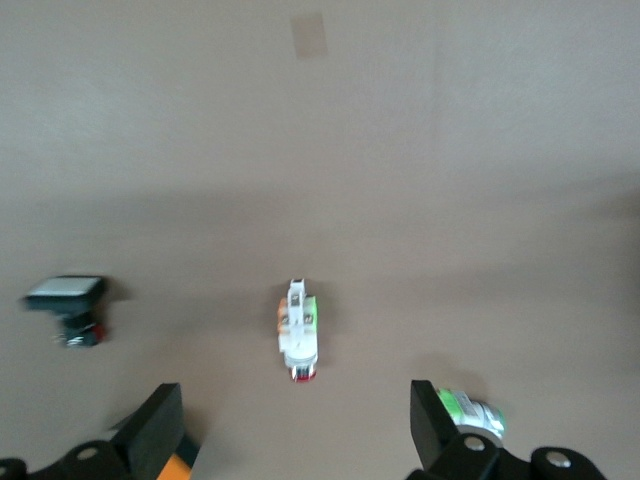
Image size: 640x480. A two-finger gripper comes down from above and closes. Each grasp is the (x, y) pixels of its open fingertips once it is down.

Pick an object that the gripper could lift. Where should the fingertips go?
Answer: [[53, 330], [112, 289]]

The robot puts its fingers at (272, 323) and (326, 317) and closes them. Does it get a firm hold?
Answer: Yes

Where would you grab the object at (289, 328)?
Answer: [[269, 327], [329, 325]]

